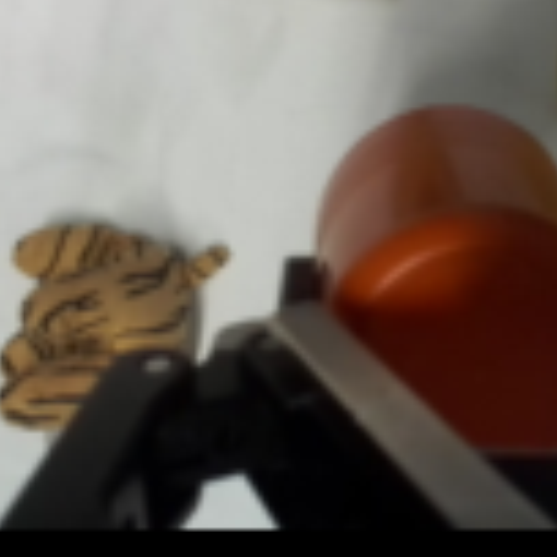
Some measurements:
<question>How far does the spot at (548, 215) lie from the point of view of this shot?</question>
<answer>approx. 11.8 cm</answer>
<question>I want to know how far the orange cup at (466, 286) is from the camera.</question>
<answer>approx. 11.9 cm</answer>
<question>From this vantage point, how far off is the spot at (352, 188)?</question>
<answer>approx. 15.0 cm</answer>
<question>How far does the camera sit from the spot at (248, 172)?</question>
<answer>approx. 32.1 cm</answer>
